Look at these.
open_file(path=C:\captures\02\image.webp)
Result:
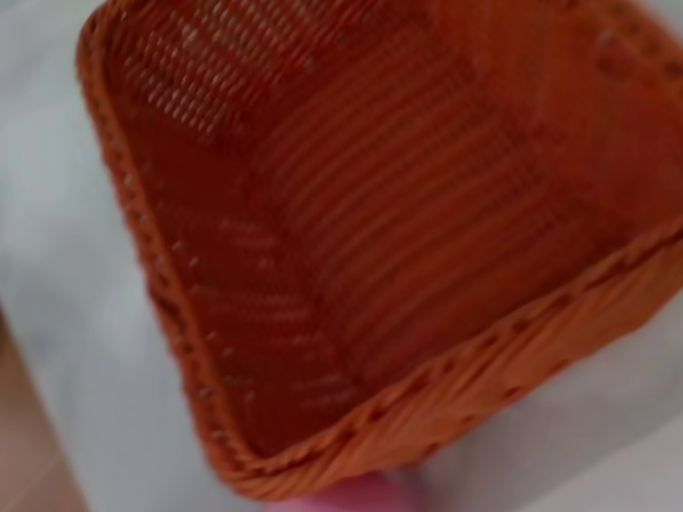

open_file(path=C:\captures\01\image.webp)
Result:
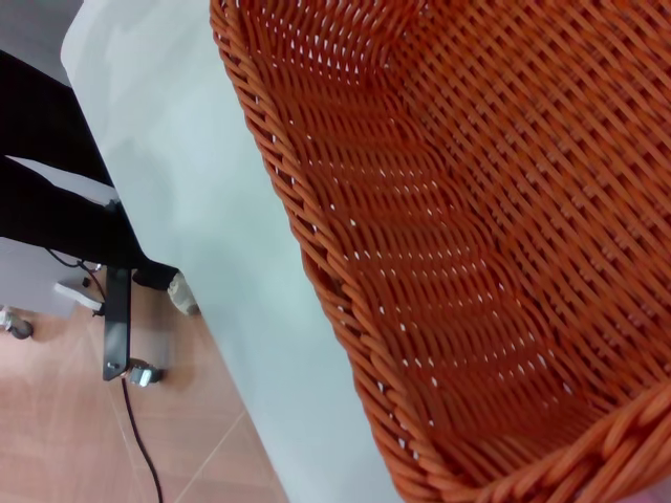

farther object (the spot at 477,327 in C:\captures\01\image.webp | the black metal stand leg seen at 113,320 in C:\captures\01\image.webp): The black metal stand leg seen at 113,320 in C:\captures\01\image.webp
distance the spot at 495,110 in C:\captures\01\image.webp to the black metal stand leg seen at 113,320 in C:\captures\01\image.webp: 168.5cm
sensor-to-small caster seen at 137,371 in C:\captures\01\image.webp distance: 175.0cm
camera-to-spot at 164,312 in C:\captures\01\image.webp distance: 182.1cm
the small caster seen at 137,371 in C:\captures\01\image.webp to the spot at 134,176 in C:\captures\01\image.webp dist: 136.4cm
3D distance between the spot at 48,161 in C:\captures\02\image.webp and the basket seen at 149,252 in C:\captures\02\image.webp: 23.3cm
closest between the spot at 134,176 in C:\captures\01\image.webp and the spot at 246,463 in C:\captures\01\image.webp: The spot at 134,176 in C:\captures\01\image.webp
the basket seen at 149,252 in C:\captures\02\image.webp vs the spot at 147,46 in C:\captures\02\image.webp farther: The spot at 147,46 in C:\captures\02\image.webp
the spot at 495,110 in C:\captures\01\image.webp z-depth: 28.1cm
